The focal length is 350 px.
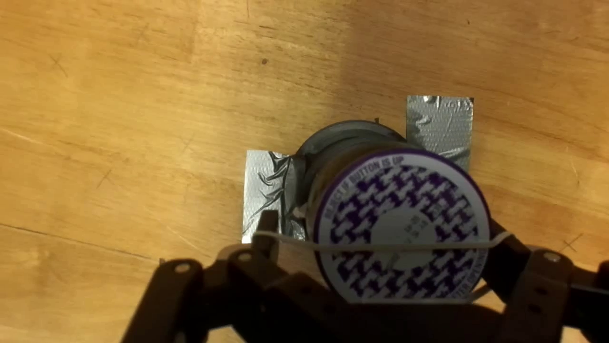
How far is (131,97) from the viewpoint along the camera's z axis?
0.850 ft

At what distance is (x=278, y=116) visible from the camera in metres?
0.259

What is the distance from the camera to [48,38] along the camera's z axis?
0.256m

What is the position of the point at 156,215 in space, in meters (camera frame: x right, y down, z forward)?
(-0.115, 0.032, 0.267)

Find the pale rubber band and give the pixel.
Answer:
[351, 247]

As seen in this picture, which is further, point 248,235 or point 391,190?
point 248,235

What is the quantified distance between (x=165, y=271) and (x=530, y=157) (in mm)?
264

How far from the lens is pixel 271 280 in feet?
0.317

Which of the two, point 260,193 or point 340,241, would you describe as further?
point 260,193

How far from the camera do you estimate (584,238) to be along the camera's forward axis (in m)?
0.264

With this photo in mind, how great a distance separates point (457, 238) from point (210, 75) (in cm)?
20.3

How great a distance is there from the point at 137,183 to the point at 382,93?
0.196 metres

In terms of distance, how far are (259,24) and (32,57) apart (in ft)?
0.557

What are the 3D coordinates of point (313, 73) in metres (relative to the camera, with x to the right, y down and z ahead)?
(0.005, -0.073, 0.256)

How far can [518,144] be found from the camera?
25.9cm

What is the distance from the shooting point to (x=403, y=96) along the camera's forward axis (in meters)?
0.257

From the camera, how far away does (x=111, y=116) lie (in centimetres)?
26.1
